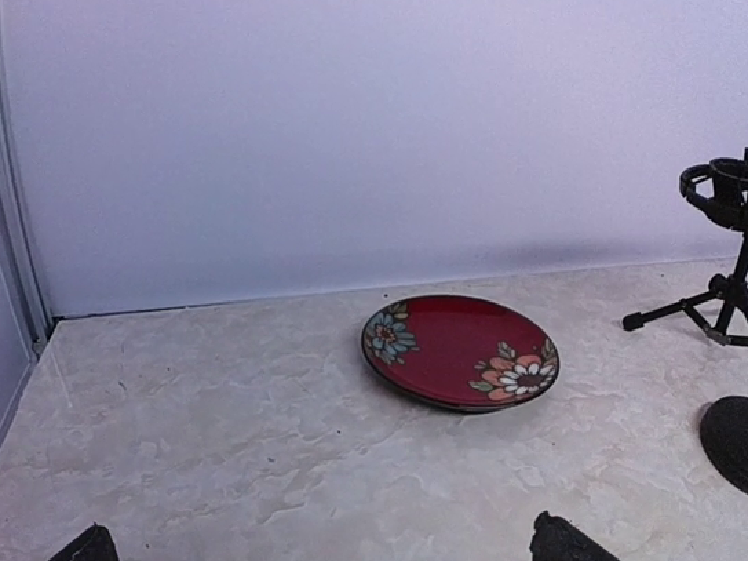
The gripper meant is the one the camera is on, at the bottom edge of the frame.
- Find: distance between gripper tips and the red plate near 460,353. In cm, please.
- approximately 30.9 centimeters
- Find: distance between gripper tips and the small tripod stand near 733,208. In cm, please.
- approximately 36.8 centimeters
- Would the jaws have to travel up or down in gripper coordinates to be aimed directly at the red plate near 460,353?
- down
